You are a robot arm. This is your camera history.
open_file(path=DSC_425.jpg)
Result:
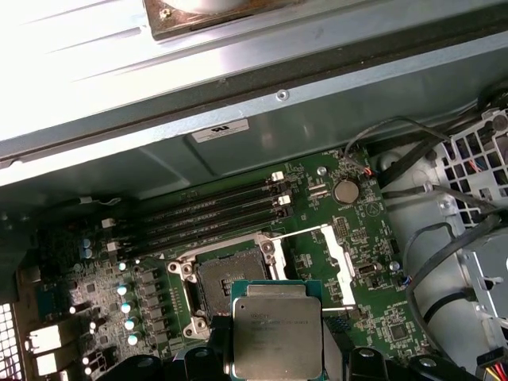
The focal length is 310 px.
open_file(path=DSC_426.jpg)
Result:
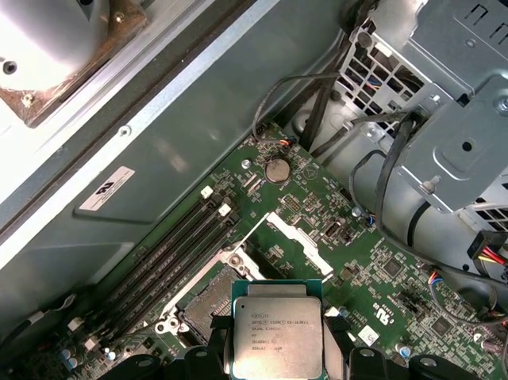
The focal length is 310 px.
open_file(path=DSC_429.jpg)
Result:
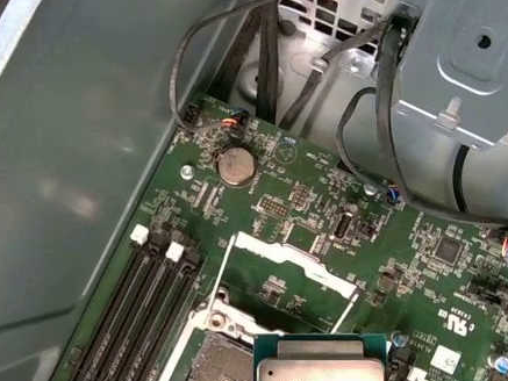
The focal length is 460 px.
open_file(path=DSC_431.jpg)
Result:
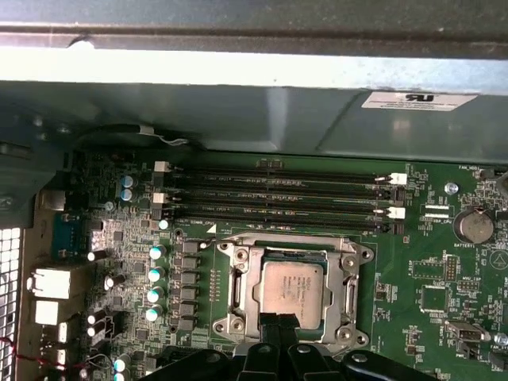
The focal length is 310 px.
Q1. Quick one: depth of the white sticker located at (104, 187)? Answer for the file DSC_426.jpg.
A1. 157 mm

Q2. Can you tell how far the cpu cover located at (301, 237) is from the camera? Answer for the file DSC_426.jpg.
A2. 260 mm

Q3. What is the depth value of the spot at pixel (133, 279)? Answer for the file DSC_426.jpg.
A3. 262 mm

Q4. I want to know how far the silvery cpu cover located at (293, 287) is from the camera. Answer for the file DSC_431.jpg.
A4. 200 mm

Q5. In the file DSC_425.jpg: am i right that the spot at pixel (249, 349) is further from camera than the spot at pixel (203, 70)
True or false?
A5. false

